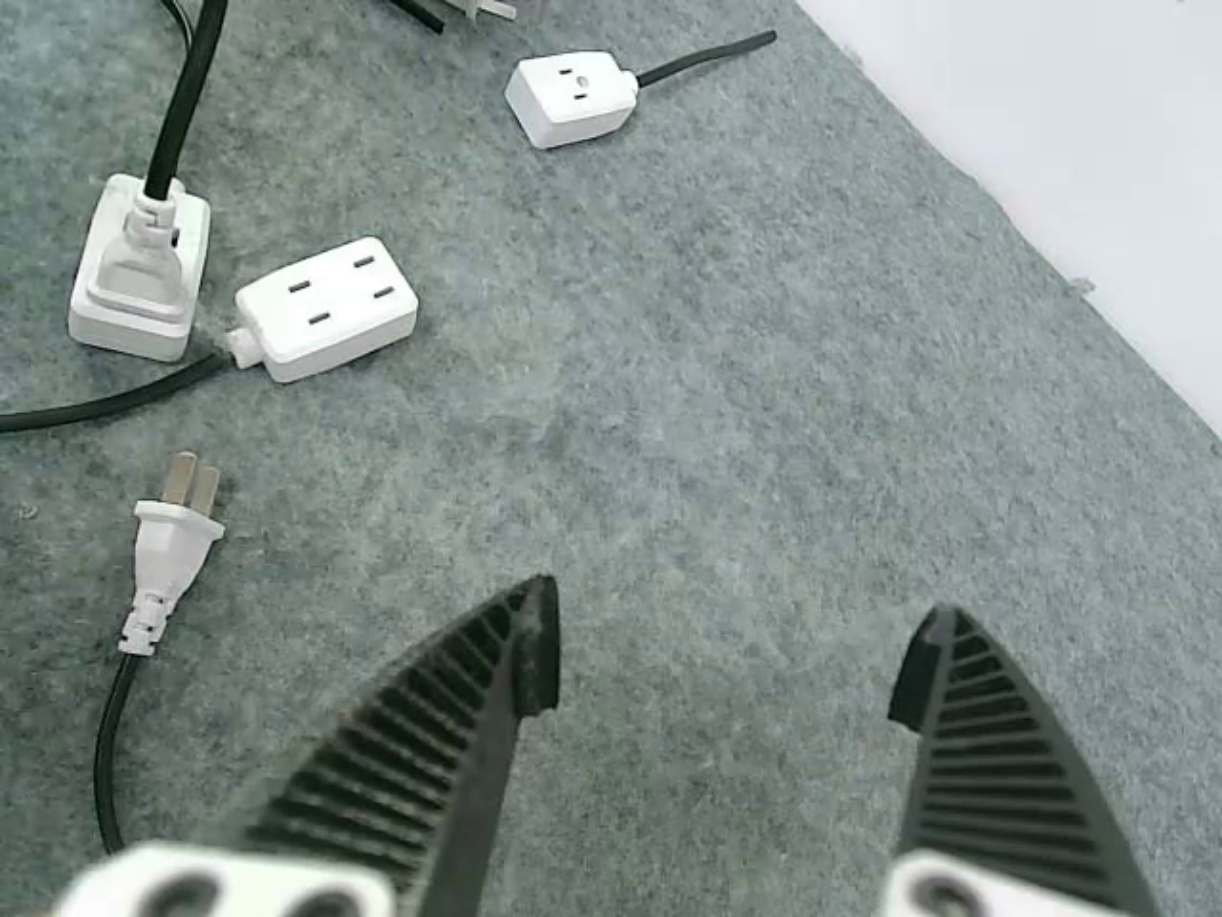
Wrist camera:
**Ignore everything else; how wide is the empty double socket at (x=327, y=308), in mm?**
33mm

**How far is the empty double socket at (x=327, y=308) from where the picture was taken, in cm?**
26.1cm

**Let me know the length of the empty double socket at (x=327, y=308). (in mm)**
50mm

